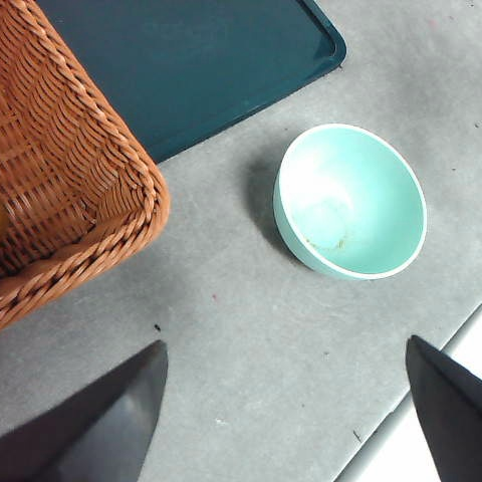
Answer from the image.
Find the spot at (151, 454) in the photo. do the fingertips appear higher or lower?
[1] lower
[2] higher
2
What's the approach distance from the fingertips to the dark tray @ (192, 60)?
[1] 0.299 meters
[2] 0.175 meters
1
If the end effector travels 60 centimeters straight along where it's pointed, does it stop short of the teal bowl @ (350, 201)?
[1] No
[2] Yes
1
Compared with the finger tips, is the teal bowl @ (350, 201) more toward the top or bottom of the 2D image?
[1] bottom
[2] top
2
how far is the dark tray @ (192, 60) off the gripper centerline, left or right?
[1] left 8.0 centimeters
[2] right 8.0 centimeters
1
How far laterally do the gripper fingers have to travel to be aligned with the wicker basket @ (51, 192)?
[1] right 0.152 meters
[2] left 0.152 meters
2
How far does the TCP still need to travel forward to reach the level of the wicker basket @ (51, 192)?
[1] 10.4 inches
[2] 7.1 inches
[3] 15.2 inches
2
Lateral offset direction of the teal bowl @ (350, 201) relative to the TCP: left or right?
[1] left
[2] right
2
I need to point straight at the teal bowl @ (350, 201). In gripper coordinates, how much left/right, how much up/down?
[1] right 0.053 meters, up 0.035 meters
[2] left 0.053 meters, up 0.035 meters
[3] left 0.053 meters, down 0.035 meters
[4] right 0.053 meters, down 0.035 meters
4
